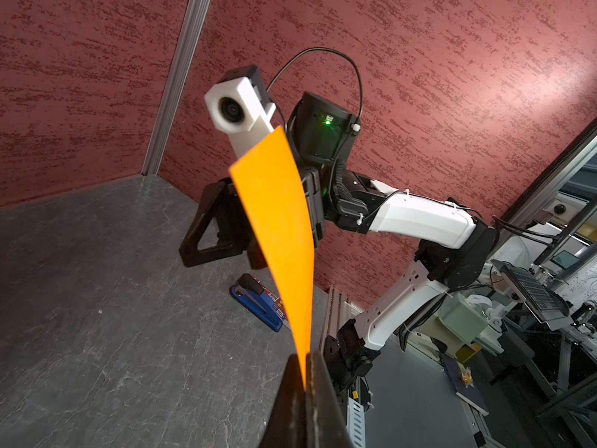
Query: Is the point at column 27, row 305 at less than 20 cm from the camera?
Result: No
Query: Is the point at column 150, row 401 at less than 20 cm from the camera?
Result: No
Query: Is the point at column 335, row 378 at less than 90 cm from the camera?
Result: Yes
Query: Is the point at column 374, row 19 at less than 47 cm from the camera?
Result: No
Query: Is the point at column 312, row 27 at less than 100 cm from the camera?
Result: Yes
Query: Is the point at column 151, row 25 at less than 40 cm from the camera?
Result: No
